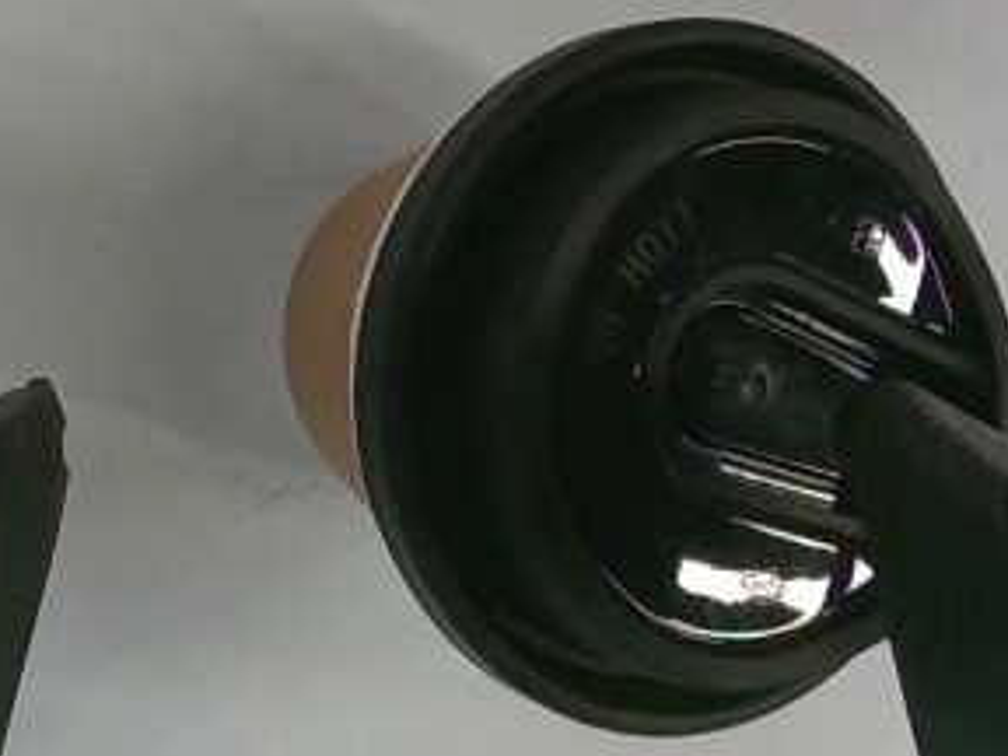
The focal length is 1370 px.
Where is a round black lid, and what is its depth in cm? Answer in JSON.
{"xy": [687, 232], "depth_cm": 15.1}
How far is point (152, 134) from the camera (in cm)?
23.4
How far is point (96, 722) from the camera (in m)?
0.23
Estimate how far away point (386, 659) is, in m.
0.25
